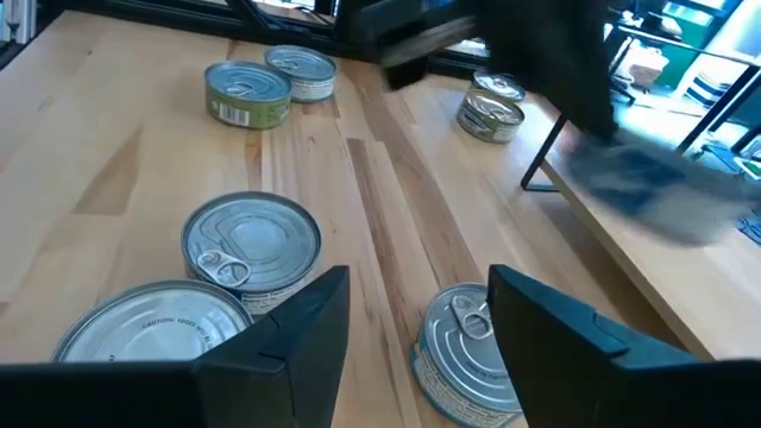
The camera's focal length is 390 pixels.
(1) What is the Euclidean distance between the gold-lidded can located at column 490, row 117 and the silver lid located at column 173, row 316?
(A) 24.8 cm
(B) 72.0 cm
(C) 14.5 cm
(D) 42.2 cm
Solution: D
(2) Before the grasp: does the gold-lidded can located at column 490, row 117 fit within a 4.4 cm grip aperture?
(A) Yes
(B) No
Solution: B
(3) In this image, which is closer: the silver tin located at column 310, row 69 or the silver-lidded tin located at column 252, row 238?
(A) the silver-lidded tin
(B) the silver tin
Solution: A
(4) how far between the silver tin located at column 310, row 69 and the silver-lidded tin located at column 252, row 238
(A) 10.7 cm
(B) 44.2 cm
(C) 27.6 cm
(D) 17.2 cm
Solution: C
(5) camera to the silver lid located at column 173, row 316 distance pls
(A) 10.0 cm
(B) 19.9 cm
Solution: B
